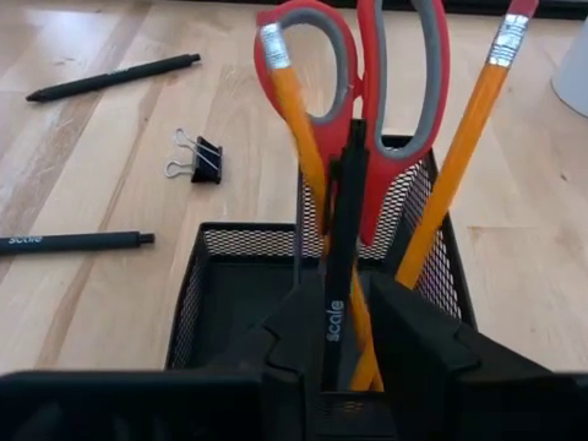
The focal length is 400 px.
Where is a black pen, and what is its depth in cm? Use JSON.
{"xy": [180, 61], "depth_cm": 35.9}
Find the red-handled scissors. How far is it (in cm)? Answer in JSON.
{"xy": [331, 128], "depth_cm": 14.6}
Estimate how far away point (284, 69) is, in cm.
13.3
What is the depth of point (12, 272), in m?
0.228
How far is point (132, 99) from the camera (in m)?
0.332
